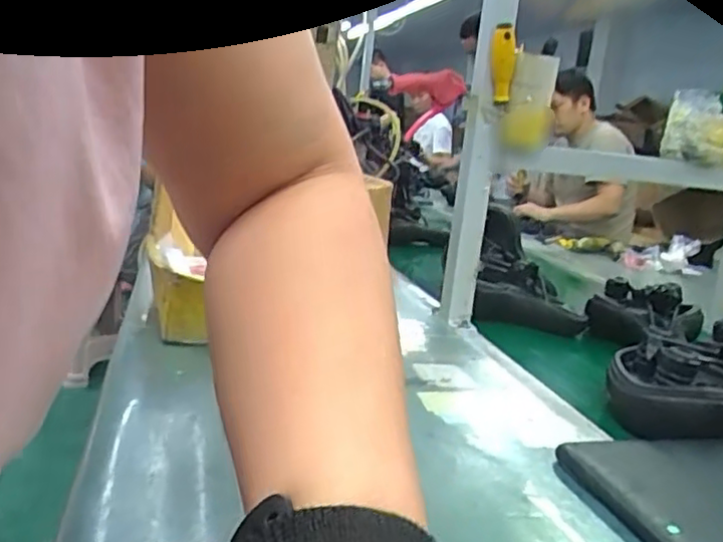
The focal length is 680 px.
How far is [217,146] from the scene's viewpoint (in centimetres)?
28.3

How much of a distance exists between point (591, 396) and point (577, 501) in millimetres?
380

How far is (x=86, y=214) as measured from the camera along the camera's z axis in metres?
0.215

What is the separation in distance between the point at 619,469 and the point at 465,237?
0.451m

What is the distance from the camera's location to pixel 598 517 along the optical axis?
1.949 feet

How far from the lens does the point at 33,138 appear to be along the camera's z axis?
183mm

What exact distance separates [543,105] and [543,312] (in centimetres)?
36.3

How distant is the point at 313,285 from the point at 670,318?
0.909 meters

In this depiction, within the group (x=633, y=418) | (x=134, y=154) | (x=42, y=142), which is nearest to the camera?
(x=42, y=142)

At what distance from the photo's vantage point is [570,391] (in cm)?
100.2

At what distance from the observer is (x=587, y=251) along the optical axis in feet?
5.802

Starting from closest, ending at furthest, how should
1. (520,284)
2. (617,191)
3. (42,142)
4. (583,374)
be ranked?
(42,142) < (583,374) < (520,284) < (617,191)

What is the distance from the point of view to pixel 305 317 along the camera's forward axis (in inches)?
10.01

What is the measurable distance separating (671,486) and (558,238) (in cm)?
125.2

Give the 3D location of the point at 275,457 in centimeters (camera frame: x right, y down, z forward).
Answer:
(-2.9, 6.3, 23.2)

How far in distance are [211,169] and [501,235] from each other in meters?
1.022

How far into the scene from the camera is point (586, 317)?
1.089m

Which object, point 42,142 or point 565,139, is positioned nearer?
point 42,142

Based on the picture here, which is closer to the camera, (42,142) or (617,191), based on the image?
(42,142)

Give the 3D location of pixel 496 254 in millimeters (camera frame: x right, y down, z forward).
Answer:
(243, -30, 1225)

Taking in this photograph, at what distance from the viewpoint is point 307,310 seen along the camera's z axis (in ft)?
0.839

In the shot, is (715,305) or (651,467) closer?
(651,467)

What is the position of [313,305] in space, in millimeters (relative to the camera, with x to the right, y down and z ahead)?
(-18, 13, 256)
